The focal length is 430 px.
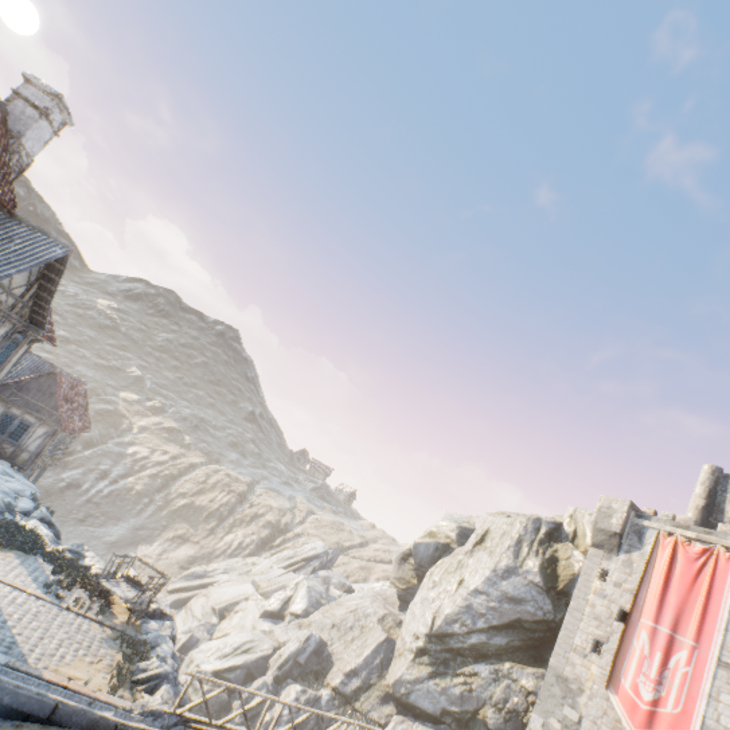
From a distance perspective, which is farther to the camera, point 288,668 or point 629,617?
point 288,668

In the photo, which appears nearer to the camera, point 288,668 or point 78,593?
point 78,593

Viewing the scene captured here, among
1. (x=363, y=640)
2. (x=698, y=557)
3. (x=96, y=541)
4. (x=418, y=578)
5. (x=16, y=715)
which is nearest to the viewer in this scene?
(x=16, y=715)

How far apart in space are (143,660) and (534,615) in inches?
837

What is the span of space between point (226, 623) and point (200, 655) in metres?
5.83

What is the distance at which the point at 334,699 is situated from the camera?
26771 millimetres

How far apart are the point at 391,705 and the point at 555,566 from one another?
13.7m

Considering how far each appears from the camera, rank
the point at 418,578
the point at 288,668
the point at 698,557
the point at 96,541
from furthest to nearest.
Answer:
1. the point at 96,541
2. the point at 418,578
3. the point at 288,668
4. the point at 698,557

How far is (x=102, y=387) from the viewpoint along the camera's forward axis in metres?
70.2

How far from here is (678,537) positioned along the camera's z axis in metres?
20.7

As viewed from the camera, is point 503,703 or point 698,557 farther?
point 503,703

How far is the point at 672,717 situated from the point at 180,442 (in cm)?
7008

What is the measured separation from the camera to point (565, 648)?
2132 centimetres

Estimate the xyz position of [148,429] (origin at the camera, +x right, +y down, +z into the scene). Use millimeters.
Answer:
(-35496, 10783, 68765)

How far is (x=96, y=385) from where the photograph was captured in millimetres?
69189

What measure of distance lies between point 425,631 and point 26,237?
29.0 metres

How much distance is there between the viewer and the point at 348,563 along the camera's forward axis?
56582mm

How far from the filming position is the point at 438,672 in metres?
25.1

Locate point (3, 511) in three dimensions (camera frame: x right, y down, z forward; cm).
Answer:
(-1416, 577, 1607)

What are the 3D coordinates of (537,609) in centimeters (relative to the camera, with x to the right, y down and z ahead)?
(1000, 1435, 2458)

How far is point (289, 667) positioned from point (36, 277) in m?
28.9

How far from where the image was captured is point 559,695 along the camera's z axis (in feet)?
66.5

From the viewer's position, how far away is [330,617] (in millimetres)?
34048
